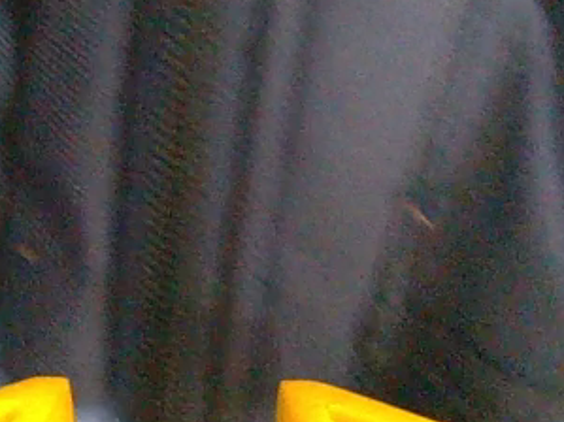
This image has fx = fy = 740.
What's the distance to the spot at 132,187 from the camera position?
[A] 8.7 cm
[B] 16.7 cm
A
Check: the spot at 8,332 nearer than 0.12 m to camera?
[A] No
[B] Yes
B
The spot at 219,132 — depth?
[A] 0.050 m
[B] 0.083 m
B
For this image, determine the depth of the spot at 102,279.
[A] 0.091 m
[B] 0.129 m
A
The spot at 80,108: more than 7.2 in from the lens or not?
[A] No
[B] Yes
A
